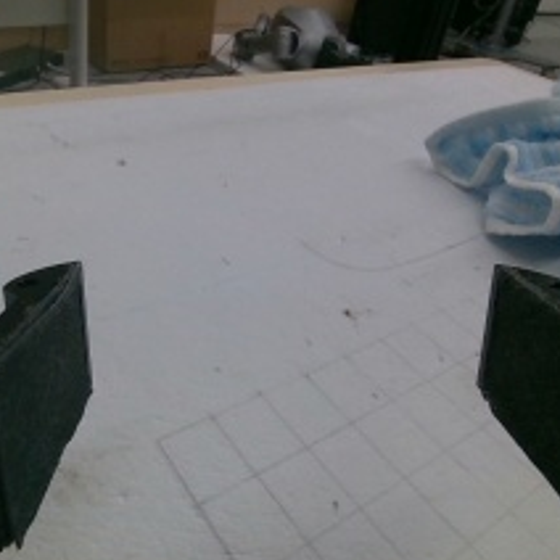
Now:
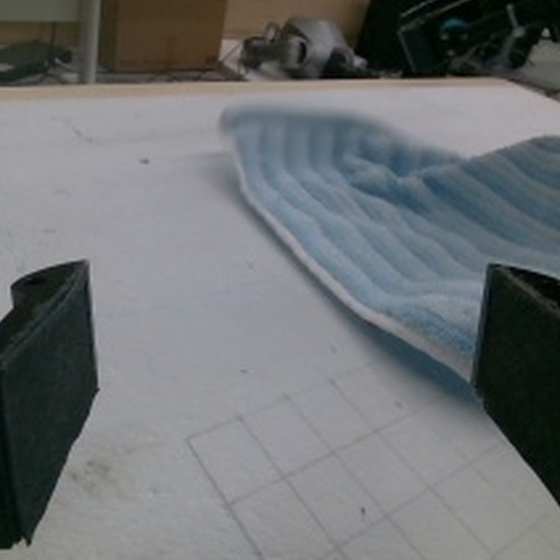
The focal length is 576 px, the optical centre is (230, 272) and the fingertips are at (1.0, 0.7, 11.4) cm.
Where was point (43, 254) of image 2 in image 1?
[16, 263]
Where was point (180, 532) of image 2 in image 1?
[150, 535]
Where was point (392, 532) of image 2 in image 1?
[365, 524]
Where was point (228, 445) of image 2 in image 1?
[200, 444]
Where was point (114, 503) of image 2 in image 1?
[83, 509]
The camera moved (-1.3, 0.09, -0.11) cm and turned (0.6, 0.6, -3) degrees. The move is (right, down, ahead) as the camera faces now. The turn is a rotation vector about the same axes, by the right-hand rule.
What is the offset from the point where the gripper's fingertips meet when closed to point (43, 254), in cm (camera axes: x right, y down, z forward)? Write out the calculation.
Same point in image 1: (16, 263)
Lens distortion: small
Corrected for the turn = (16, 263) rotated by (-0.6, -0.6, 3) degrees = (10, 258)
Parallax in x = 10 − 43 = -33 px
Pixels from centre = 10 − 230 = -220 px
Depth = (focal length × move right − pixels from centre × move ahead) ÷ parallax = (576 × (-1.3) − (-220) × (-0.11)) ÷ (-33) = (-748.8 − 24.2) ÷ (-33) = -773 ÷ (-33) = 23.4 cm
Right of the camera = (x − centre x) × depth ÷ focal length = (43 − 230) × 23.4 ÷ 576 = -7.6 cm
Down from the camera = (y − centre y) × depth ÷ focal length = (254 − 272) × 23.4 ÷ 576 = -0.7 cm
From the fingertips = (right, down, depth) − fingertips = (-7.6, -0.7, 23.4) − (1.0, 0.7, 11.4) = (-8.6, -1.4, 12.0) cm
Between the fingers? no
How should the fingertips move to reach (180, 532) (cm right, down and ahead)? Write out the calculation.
Same point in image 1: (150, 535)
Lens distortion: small
Corrected for the turn = (150, 535) rotated by (-0.6, -0.6, 3) degrees = (130, 538)
Parallax in x = 130 − 180 = -50 px
Pixels from centre = 130 − 230 = -100 px
Depth = (focal length × move right − pixels from centre × move ahead) ÷ parallax = (576 × (-1.3) − (-100) × (-0.11)) ÷ (-50) = (-748.8 − 11) ÷ (-50) = -759.8 ÷ (-50) = 15.2 cm
Right of the camera = (x − centre x) × depth ÷ focal length = (180 − 230) × 15.2 ÷ 576 = -1.3 cm
Down from the camera = (y − centre y) × depth ÷ focal length = (532 − 272) × 15.2 ÷ 576 = 6.9 cm
From the fingertips = (right, down, depth) − fingertips = (-1.3, 6.9, 15.2) − (1.0, 0.7, 11.4) = (-2.3, 6.2, 3.8) cm
Between the fingers? no
